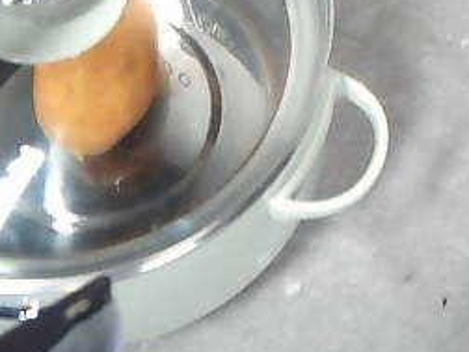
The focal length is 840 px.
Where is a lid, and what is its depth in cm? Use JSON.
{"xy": [49, 49], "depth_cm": 32.8}
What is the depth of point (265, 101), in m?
0.435
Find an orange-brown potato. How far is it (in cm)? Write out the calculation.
Pixel: (92, 95)
Opposite edges: (43, 129), (157, 43)
Apparent size = sqrt((157 - 43)^2 + (129 - 43)^2) = 143 px
Physical size: about 6.8 cm
Depth = focal length * physical size / apparent size = 840 * 6.8 / 143 = 39.9 cm
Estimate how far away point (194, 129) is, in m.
0.453
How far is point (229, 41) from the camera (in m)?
0.448
